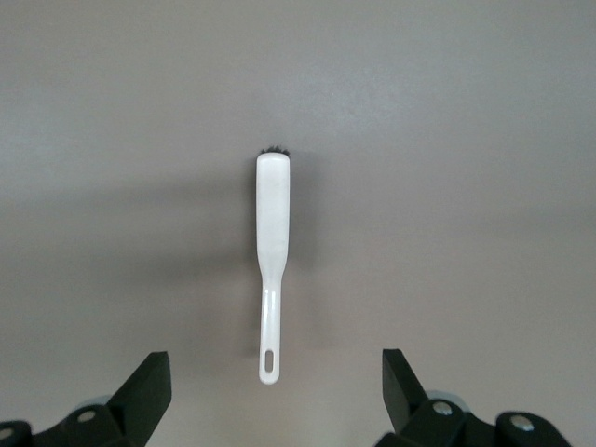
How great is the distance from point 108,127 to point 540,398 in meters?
0.74

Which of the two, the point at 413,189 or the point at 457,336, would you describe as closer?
the point at 413,189

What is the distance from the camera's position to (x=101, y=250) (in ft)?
1.59

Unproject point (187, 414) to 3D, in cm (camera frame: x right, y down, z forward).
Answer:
(-17.3, 29.1, 54.7)

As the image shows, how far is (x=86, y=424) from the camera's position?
10.0 centimetres

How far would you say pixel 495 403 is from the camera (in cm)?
55.7

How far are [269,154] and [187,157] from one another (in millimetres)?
115

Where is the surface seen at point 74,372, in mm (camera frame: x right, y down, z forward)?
(-332, 216, 525)

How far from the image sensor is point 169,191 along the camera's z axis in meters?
0.47

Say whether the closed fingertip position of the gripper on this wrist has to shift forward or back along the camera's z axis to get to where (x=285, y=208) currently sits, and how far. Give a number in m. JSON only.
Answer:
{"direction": "forward", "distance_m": 0.268}

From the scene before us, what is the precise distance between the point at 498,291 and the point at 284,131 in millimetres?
374

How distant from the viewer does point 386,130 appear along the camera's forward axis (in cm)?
45.7

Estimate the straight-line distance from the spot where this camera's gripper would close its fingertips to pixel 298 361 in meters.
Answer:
0.39

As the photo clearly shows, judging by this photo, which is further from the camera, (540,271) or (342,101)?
(540,271)

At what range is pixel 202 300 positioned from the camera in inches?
19.88

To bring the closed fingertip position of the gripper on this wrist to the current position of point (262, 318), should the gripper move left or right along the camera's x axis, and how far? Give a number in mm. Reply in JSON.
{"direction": "left", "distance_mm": 39}

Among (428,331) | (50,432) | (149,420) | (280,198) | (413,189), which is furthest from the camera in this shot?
(428,331)

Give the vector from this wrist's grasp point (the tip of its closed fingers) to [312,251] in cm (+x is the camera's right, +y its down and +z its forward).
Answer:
(2.7, -2.3, 33.0)

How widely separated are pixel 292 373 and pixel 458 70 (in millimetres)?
470

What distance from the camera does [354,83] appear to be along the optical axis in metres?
0.44

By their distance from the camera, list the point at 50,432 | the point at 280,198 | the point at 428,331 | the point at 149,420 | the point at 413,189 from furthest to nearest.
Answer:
the point at 428,331 > the point at 413,189 > the point at 280,198 > the point at 149,420 > the point at 50,432

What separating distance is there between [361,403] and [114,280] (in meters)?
0.41

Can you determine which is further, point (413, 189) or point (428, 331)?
point (428, 331)

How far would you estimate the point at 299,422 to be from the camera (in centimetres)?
55.6

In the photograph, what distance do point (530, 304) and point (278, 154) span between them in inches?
16.54

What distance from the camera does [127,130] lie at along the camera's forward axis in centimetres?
44.7

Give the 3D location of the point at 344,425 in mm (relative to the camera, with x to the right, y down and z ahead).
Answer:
(68, 313, 559)
